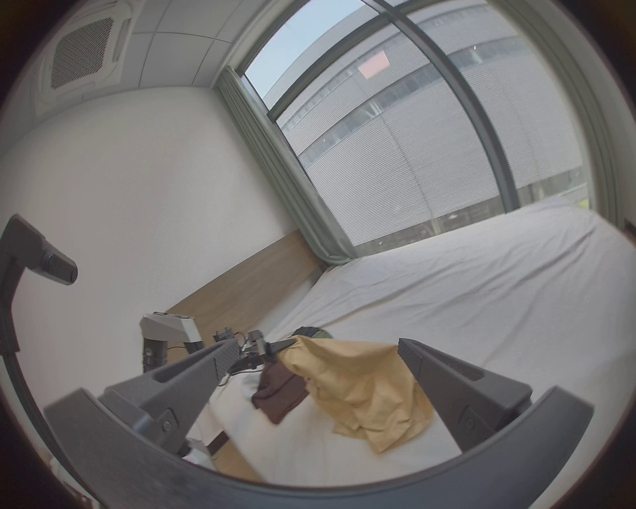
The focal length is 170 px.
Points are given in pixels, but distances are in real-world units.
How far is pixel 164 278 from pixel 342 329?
1.022 meters

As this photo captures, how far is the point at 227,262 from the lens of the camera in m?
1.090

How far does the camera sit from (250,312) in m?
1.061

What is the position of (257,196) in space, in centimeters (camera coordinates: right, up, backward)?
(-53.8, 52.1, -143.4)

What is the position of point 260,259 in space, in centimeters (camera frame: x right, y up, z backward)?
(-42.8, -3.7, -124.0)

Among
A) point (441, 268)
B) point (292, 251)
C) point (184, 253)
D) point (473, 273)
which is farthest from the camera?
point (292, 251)

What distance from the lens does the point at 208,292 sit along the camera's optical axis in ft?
3.032

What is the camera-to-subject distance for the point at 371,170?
48.27 inches

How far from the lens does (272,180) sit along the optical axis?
1.492 meters

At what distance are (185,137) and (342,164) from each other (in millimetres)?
1382

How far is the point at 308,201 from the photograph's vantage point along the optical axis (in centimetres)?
144.3

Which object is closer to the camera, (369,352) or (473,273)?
(369,352)

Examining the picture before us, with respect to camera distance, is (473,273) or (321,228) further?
(321,228)

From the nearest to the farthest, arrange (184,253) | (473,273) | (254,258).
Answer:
1. (473,273)
2. (184,253)
3. (254,258)

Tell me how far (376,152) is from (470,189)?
0.742 m

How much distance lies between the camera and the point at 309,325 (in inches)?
35.44

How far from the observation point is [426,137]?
0.923m

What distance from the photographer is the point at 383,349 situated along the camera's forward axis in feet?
1.286

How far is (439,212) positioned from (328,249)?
96.5 cm

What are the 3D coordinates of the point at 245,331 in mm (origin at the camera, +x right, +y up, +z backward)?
(-458, -488, -992)

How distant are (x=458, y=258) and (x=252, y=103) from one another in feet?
6.697

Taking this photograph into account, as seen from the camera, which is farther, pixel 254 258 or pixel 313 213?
pixel 313 213

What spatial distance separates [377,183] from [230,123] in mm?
1648
